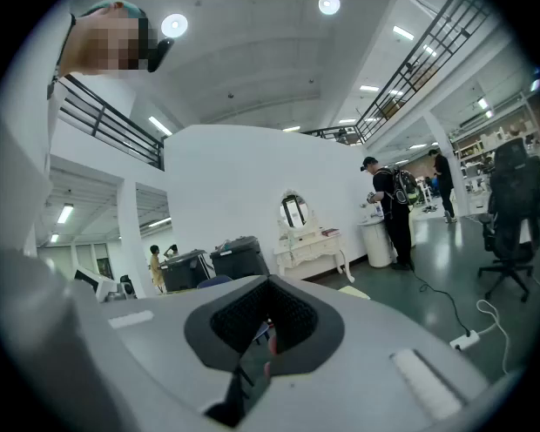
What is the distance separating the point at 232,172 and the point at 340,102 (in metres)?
5.631

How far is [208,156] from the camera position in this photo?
2263mm

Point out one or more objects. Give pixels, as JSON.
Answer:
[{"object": "stool", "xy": [358, 293]}]

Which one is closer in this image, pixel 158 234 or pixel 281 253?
pixel 281 253

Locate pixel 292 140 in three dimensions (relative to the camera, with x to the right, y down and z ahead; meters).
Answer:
(0.416, -1.412, 2.238)

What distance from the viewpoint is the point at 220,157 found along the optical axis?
225.2 centimetres

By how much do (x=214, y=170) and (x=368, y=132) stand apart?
526.0cm

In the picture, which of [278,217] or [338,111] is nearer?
[278,217]

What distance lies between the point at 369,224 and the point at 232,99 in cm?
598.4

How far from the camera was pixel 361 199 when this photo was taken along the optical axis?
2.142 meters

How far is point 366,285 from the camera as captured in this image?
143.2 cm

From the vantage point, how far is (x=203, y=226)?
2205 mm

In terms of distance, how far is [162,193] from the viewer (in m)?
2.321

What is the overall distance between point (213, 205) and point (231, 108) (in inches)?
191.41

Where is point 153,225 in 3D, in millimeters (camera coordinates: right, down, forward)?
(-4255, 373, 3921)

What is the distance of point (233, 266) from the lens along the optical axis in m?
1.387

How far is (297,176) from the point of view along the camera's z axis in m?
2.200
